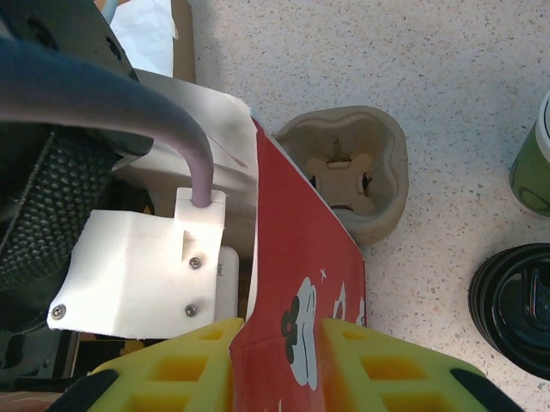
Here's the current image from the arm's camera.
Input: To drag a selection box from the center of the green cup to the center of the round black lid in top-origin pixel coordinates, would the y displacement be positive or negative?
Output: positive
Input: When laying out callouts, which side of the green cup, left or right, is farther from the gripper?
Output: right
